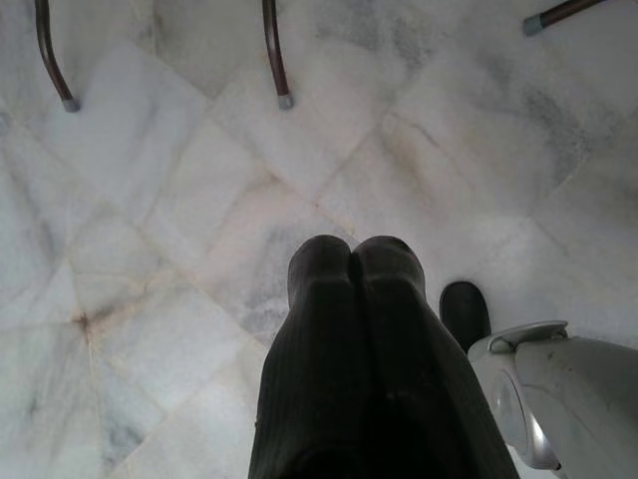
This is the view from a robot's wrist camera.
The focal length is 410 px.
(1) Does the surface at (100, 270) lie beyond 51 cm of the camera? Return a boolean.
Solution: true
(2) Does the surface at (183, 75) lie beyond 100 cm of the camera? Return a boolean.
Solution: false
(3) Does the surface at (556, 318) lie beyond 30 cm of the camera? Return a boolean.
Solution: true
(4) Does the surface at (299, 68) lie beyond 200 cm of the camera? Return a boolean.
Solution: false
